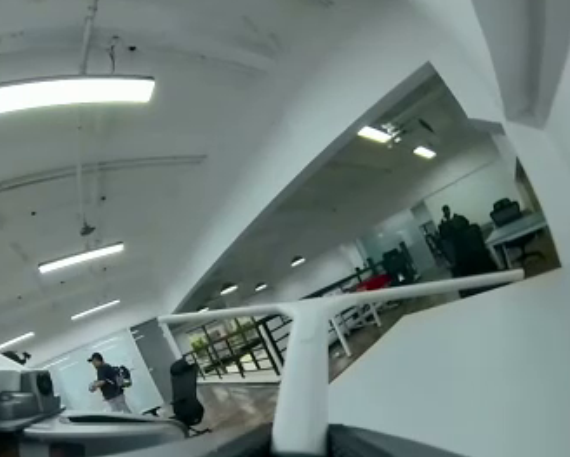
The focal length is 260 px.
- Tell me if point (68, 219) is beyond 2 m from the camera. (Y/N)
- Y
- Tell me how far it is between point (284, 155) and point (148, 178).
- About 2.25 m apart.
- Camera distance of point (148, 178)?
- Maybe 3.78 m.
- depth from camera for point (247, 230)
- Point (247, 230) sits about 3.45 m away.
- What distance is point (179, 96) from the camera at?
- Somewhere near 2.75 m.
